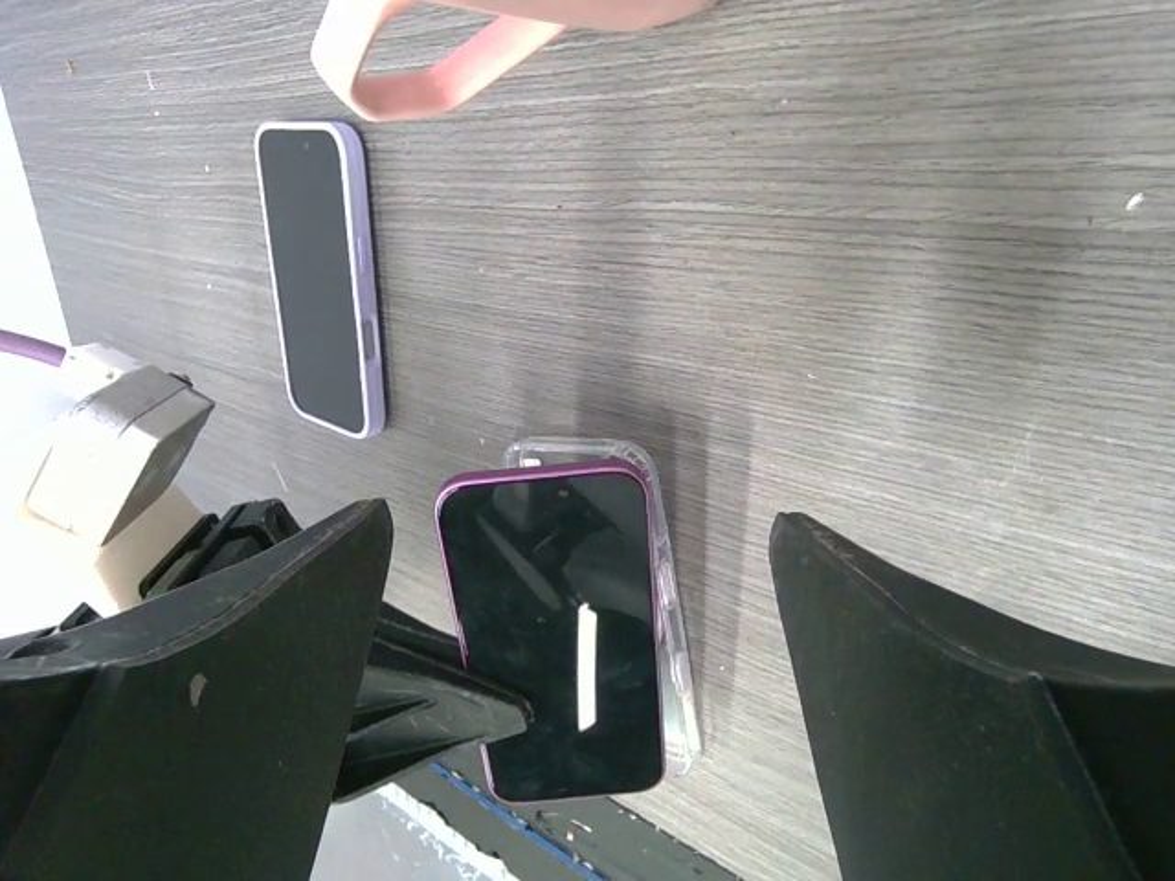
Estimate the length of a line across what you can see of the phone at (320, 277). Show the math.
Physical size ≈ 14.8 cm
Edge pixels: (306, 122), (334, 429)
Apparent size = √((334 - 306)² + (429 - 122)²) = 308 px
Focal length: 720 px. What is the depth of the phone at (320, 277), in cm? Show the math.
Depth = focal length × physical size / apparent size = 720 × 14.8 / 308 = 34.6 cm
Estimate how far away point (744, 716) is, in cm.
28.6
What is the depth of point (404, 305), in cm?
33.5
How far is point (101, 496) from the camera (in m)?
0.198
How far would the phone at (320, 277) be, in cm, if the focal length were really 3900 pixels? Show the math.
Depth = focal length × physical size / apparent size = 3900 × 14.8 / 308 = 187.4 cm
